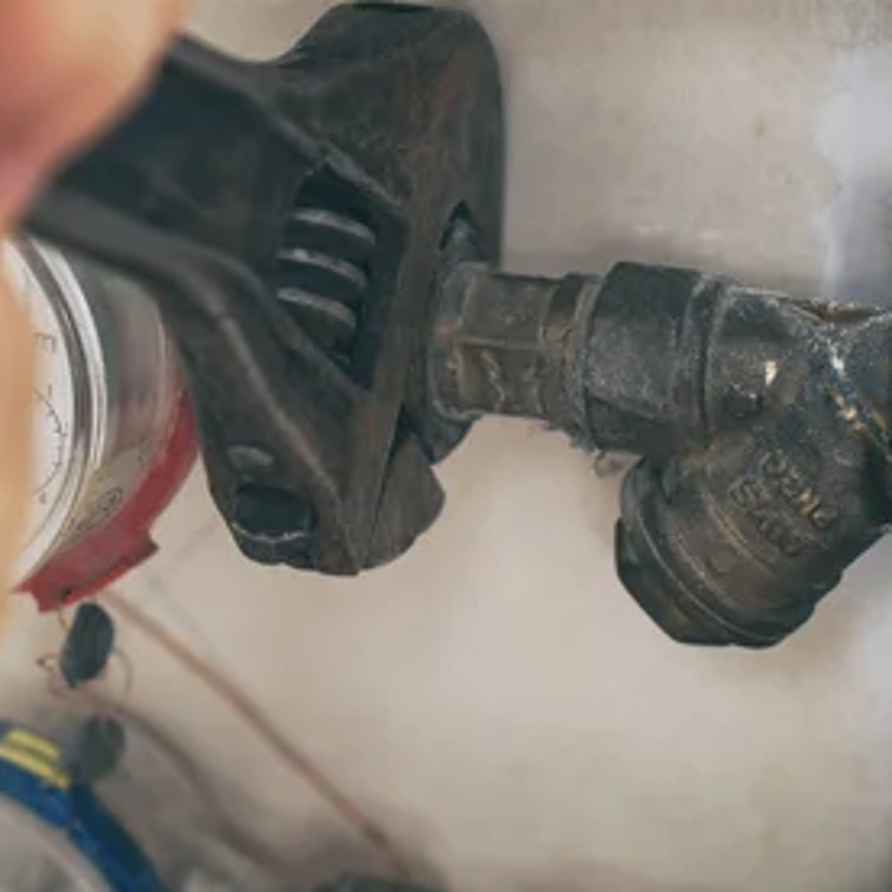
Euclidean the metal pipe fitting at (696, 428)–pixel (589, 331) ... 21 millimetres
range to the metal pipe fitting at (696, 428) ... 451 millimetres
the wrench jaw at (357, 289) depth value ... 443 millimetres
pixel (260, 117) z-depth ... 405 millimetres
